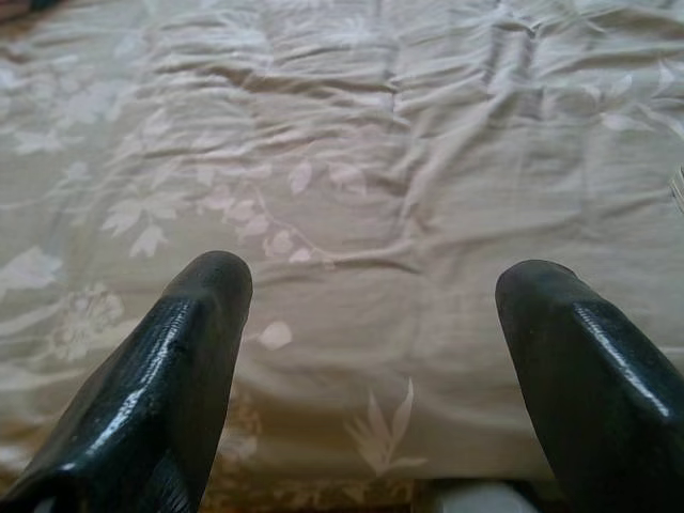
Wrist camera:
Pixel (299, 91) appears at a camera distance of 44 centimeters.
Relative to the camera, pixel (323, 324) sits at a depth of 31 centimeters.
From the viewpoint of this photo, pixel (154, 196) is 38 centimeters away.
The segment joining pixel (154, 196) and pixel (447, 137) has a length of 27 centimeters.
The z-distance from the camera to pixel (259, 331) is 31 centimeters.
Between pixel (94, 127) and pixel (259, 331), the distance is 29 centimeters.
